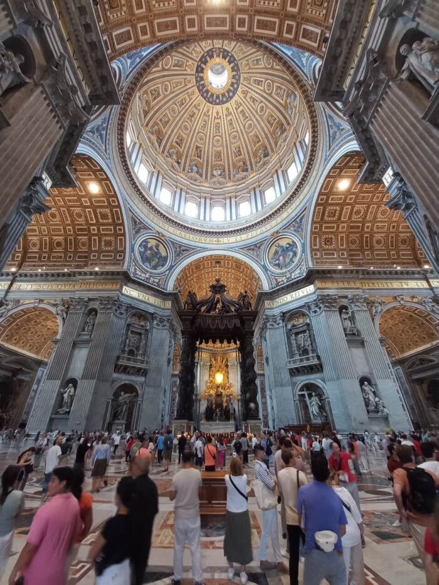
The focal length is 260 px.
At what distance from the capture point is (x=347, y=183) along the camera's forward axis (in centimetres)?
1939

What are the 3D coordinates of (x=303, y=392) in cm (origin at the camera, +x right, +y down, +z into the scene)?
(592, 705, 1809)

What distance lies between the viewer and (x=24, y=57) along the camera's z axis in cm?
636

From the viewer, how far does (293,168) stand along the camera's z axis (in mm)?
24469

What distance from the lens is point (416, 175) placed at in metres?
6.10

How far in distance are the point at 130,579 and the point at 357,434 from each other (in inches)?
628

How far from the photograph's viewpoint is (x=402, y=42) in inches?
252

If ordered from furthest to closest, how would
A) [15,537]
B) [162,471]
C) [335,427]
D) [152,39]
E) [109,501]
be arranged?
[335,427] > [152,39] > [162,471] > [109,501] > [15,537]

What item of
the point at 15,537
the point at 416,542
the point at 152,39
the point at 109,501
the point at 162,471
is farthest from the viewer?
the point at 152,39

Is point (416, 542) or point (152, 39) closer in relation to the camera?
point (416, 542)

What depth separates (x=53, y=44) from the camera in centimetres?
684

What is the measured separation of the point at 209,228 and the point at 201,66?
52.8ft

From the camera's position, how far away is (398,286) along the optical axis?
19469 mm

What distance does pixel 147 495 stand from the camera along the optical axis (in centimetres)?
218

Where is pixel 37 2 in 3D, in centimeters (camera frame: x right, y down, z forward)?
(-434, -692, 611)

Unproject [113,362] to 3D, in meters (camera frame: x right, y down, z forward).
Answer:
(-7.26, 4.78, 17.58)

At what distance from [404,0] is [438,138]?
11.4 feet

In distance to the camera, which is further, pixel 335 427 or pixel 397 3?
pixel 335 427

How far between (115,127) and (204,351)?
2803 cm

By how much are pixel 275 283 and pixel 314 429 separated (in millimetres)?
12025

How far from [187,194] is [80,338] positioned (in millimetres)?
18549

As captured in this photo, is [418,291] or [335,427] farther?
[418,291]

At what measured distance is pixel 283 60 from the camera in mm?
17000
